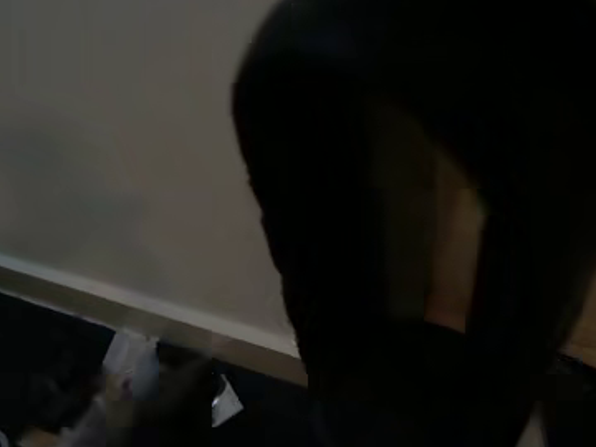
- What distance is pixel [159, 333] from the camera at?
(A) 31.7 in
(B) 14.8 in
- (A)
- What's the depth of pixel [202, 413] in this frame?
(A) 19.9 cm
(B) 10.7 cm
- (B)
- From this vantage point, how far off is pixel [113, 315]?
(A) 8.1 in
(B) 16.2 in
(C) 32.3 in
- (C)
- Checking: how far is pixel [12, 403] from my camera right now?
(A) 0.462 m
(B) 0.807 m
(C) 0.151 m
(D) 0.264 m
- (B)
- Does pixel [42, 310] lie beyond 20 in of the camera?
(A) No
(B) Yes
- (B)
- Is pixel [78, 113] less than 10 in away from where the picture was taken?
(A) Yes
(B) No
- (B)
